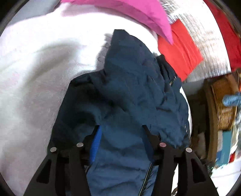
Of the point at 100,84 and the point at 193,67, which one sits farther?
the point at 193,67

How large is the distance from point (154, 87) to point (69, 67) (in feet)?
0.575

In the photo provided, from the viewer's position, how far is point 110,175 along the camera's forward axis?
0.438ft

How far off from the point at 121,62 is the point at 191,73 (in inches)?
37.92

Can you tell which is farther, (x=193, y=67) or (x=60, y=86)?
(x=193, y=67)

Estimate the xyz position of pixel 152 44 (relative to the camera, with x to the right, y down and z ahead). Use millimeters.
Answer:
(135, -247, 312)

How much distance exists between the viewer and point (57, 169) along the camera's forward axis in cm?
4.1

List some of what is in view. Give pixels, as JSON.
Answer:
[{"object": "white bed", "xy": [30, 75]}, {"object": "navy padded jacket", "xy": [132, 90]}]

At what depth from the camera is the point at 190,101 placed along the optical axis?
95.4 centimetres

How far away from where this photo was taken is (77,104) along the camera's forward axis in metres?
0.133

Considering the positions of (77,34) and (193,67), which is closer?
(77,34)

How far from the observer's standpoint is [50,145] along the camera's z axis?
9.9 cm

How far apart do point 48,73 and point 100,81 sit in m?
0.094

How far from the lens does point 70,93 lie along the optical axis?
134 millimetres

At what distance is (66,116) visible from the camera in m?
0.124

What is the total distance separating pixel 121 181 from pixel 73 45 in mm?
299

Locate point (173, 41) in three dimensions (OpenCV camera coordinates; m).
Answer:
(0.375, -0.429, 0.459)

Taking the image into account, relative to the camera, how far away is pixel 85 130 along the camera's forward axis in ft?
0.419
